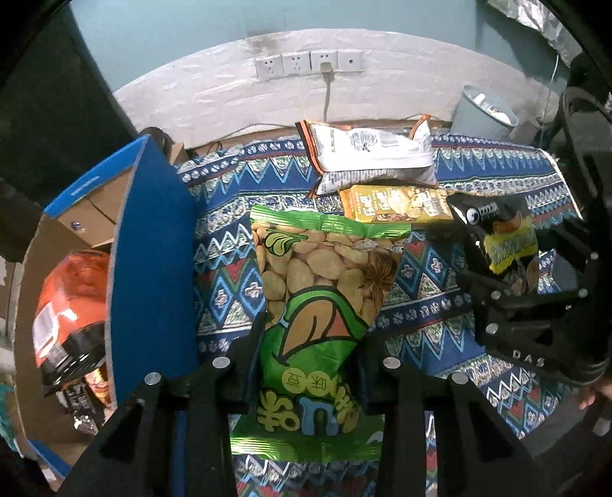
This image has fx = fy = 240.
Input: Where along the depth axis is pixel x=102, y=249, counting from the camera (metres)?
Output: 0.174m
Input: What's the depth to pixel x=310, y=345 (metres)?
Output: 0.083m
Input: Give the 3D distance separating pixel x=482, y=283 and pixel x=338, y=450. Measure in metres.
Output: 0.135m
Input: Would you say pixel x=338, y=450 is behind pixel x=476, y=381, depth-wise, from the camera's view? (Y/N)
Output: N
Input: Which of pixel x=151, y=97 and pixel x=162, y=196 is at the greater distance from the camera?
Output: pixel x=151, y=97
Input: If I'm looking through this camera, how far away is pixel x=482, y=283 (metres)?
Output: 0.125m
